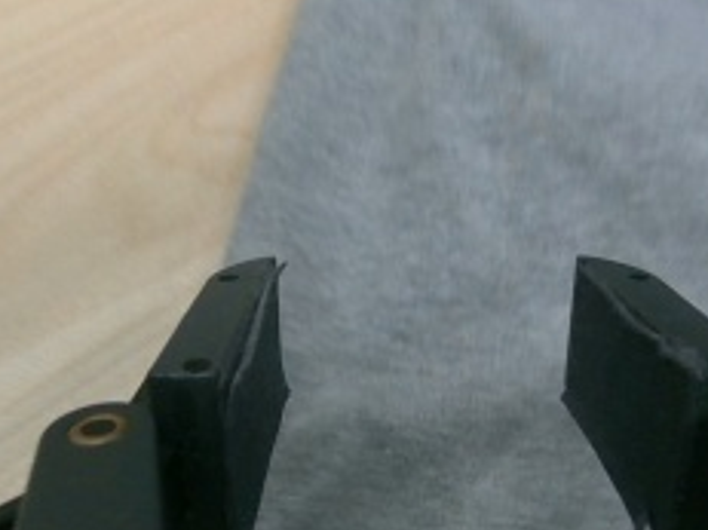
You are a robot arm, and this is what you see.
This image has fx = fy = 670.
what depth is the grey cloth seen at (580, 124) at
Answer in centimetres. I'd estimate 15.7 centimetres.
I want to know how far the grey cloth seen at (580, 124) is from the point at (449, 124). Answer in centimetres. approx 3.2 centimetres
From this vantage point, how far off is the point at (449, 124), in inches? Around 6.1 inches.
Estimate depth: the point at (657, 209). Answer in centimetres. Maybe 14.3 centimetres.
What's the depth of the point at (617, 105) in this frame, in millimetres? The depth is 159 millimetres.
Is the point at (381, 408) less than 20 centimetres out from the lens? yes
